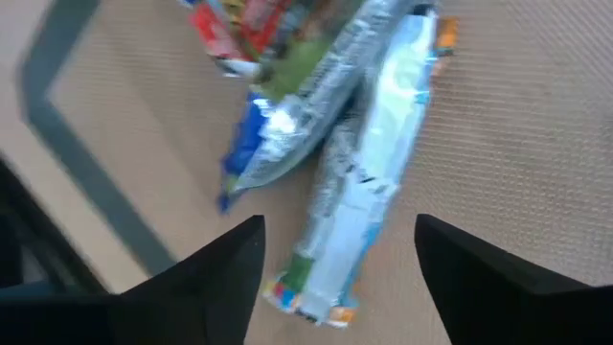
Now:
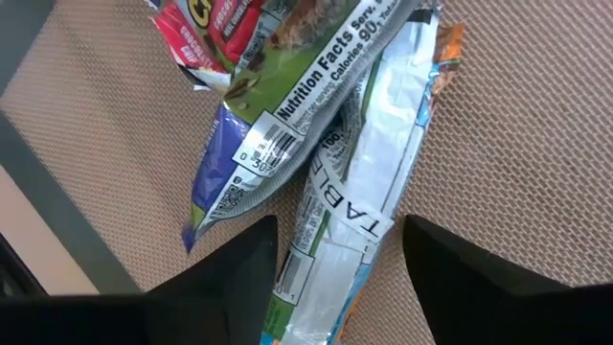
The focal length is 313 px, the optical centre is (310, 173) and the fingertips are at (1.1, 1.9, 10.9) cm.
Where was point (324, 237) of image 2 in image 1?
[338, 200]
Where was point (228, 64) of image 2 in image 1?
[256, 55]
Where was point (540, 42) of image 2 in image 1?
[527, 30]
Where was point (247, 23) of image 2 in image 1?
[271, 19]
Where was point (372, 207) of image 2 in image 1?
[379, 173]
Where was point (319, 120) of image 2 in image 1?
[334, 100]
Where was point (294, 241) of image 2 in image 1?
[312, 204]
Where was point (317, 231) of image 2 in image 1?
[332, 195]
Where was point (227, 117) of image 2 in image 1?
[255, 99]
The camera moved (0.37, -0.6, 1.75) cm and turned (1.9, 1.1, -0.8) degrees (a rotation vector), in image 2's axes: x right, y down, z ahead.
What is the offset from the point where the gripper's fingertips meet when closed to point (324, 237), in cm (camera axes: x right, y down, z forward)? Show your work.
Match in image 1: (338, 200)
Lens distortion: small
Without the rotation = (338, 200) rotated by (-1.9, -1.1, 0.8) degrees = (332, 211)
Disparity in y = 211 - 237 = -26 px
Pixels from centre = 211 - 173 = 38 px
Depth = (focal length · move down - pixels from centre · move ahead) / disparity = (313 · (-0.6) - 38 · 1.75) / (-26) = (-187.8 - 66.5) / (-26) = -254.3 / (-26) = 9.8 cm
Right of the camera = (x - centre x) · depth / focal length = (324 - 310) · 9.8 / 313 = 0.4 cm
Down from the camera = (y - centre y) · depth / focal length = (237 - 173) · 9.8 / 313 = 2.0 cm
Offset = (right, down, depth) - fingertips = (0.4, 2.0, 9.8) - (1.1, 1.9, 10.9) = (-0.7, 0.1, -1.1) cm
If I closed now, would that point be between the fingertips? yes
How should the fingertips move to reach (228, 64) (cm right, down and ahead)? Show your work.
Match in image 1: (256, 55)
Lens distortion: small
Without the rotation = (256, 55) rotated by (-1.9, -1.1, 0.8) degrees = (252, 66)
Disparity in x = 252 - 228 = 24 px
Pixels from centre = 252 - 310 = -58 px
Depth = (focal length · move right - pixels from centre · move ahead) / disparity = (313 · 0.37 - (-58) · 1.75) / 24 = (115.81 - (-101.5)) / 24 = 217.31 / 24 = 9.1 cm
Right of the camera = (x - centre x) · depth / focal length = (228 - 310) · 9.1 / 313 = -2.4 cm
Down from the camera = (y - centre y) · depth / focal length = (64 - 173) · 9.1 / 313 = -3.2 cm
Offset = (right, down, depth) - fingertips = (-2.4, -3.2, 9.1) - (1.1, 1.9, 10.9) = (-3.5, -5.1, -1.8) cm
If I closed now, would that point be between the fingertips? no
